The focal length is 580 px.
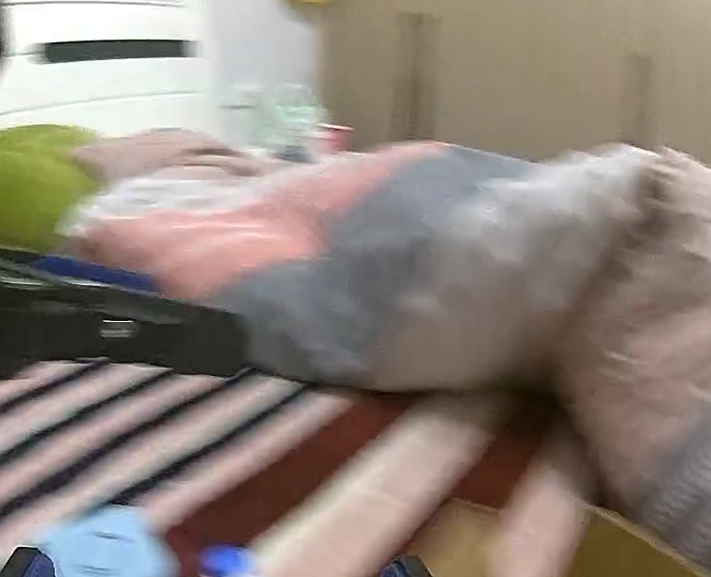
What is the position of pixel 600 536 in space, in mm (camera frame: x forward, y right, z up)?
(234, 119, -104)

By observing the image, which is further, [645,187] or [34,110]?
[34,110]

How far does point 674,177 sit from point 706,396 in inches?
7.84

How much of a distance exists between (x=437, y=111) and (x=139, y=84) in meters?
1.133

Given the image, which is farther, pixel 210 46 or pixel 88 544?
pixel 210 46

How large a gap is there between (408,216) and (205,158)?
0.489 meters

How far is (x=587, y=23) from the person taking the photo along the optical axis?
5.784 ft

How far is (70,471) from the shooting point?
468 millimetres

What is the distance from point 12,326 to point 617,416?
0.525m

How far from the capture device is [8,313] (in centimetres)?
10.3

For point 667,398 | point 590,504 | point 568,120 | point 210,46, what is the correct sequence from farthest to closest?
point 568,120
point 210,46
point 590,504
point 667,398

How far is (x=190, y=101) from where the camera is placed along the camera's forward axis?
5.343 ft

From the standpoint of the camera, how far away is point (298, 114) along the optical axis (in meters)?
2.105

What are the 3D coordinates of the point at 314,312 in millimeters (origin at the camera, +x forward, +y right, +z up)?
(679, -48, -29)

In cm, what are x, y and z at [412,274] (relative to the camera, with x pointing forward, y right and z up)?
(61.2, 6.1, 1.6)

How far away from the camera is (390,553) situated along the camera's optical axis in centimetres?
43.1

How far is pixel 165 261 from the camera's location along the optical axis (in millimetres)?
700

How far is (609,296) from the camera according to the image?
0.526m

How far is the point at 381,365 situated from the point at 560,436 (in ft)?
0.753

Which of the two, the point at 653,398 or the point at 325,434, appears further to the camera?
the point at 325,434

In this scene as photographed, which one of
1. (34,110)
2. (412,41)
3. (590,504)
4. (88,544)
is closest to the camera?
(88,544)

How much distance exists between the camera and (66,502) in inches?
16.91

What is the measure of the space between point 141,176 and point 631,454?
2.532 feet
